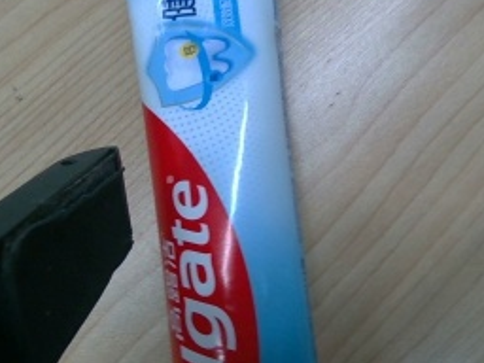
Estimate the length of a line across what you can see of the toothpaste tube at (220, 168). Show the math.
Physical size ≈ 3.8 cm
Edges: (152, 175), (289, 161)
Size in the image = √((289 - 152)² + (175 - 161)²) = 138 px
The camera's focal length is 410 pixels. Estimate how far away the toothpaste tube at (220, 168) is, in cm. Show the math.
Distance = focal length × physical size / size in the image = 410 × 3.8 / 138 = 11.3 cm
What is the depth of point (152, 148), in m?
0.115
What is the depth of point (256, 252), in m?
0.105
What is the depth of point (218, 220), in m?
0.105
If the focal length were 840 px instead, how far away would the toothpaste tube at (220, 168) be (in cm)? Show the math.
Distance = focal length × physical size / size in the image = 840 × 3.8 / 138 = 23.1 cm
